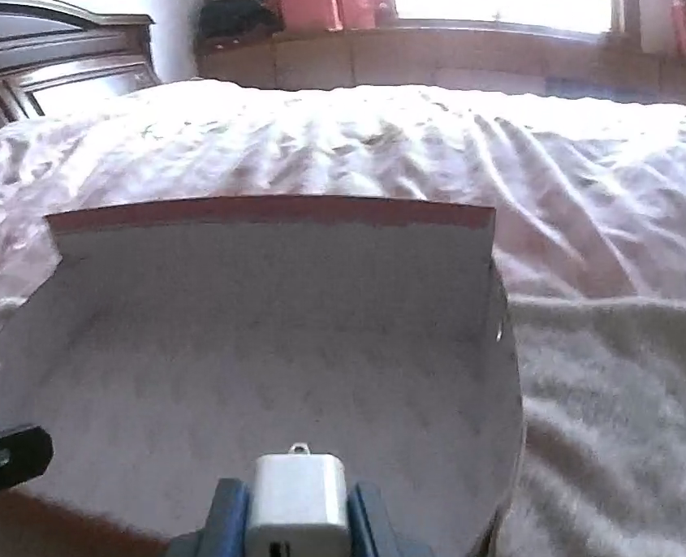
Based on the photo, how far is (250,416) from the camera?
0.825 feet

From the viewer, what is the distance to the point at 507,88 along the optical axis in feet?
7.17

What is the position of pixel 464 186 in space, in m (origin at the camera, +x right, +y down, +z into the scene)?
(0.113, -0.088, 0.450)

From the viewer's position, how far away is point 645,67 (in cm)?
197.1

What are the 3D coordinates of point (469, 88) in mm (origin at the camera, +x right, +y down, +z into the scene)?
(613, -926, 2218)

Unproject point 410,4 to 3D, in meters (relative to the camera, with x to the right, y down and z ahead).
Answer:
(0.416, -1.592, 2.543)

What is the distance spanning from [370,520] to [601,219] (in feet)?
1.25

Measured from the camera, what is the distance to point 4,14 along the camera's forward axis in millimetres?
1081

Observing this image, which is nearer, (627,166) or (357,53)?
(627,166)

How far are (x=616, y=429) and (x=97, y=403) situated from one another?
29.9 cm

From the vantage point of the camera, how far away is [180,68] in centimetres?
217.1

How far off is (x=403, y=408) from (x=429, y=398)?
0.02 m

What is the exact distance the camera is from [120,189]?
1.763ft

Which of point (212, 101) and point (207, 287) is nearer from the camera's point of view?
point (207, 287)

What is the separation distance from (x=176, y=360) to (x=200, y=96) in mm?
1107

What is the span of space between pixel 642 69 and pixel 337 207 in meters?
2.50

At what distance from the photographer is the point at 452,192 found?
44.4 cm

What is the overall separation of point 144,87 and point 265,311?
5.952 feet

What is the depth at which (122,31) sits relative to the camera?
5.565 ft

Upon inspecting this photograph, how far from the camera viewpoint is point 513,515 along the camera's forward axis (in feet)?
0.64

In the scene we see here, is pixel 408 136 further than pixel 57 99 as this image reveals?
No

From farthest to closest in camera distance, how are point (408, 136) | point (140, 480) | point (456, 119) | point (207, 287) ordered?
point (456, 119)
point (408, 136)
point (207, 287)
point (140, 480)

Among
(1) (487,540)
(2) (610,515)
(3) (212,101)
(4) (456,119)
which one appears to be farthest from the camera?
(3) (212,101)
